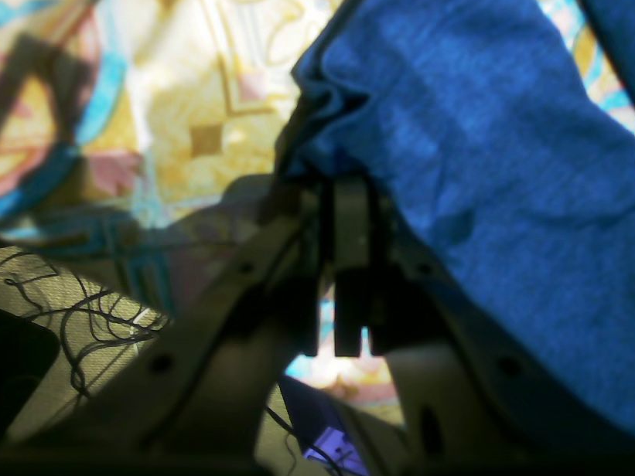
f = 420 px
**Question:** Checking: how far is the spot at pixel <162, 14> from my camera right now? Reply in plain English.
**Answer:** Roughly 89 mm.

**Question:** I'd like the distance from the camera to the spot at pixel <66, 352>. Reply in plain English.
**Answer:** Estimated at 777 mm.

**Question:** What's the spatial distance between the spot at pixel <66, 352> and the spot at pixel <270, 238>? Reply in plain English.
**Answer:** Close to 834 mm.

**Question:** Please report the distance between the lens and the spot at pixel <111, 15>. Reply in plain English.
**Answer:** Somewhere near 86 mm.

**Question:** Please estimate how far the spot at pixel <339, 60> lies from the spot at pixel <162, 14>. Reply in plain English.
**Answer:** Somewhere around 40 mm.

**Question:** From the camera, how far is the spot at pixel <339, 60>? Reply in plain English.
**Answer:** About 101 mm.

**Question:** Distance from the spot at pixel <278, 16> to the spot at pixel <158, 7>? Reply in plain English.
**Answer:** Around 25 mm, point to point.

**Question:** How far away from the viewer does the spot at pixel <158, 7> sit? Reply in plain English.
**Answer:** Looks like 88 mm.

